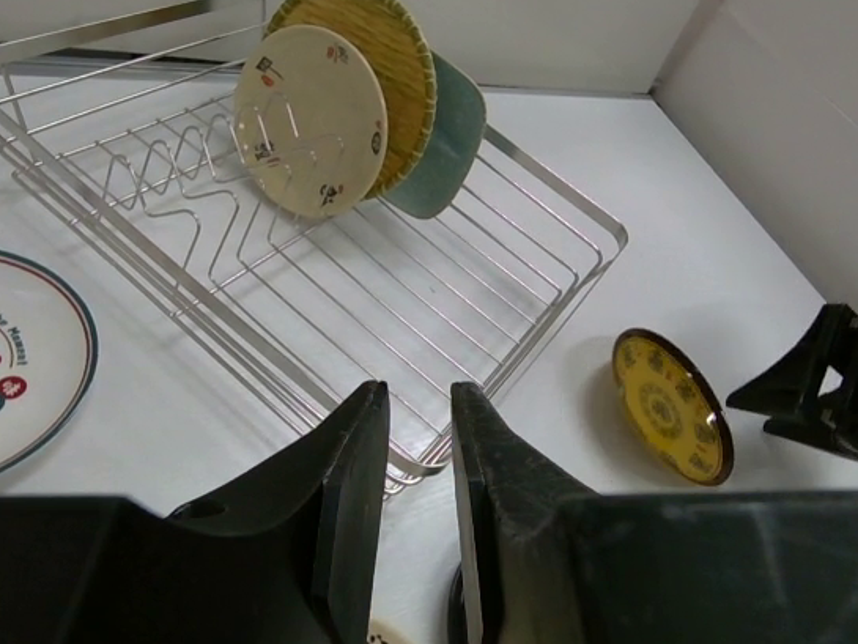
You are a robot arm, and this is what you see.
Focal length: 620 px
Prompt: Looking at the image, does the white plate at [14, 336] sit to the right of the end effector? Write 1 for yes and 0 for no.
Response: 0

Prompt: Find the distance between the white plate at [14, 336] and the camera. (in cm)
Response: Approximately 39.9 centimetres.

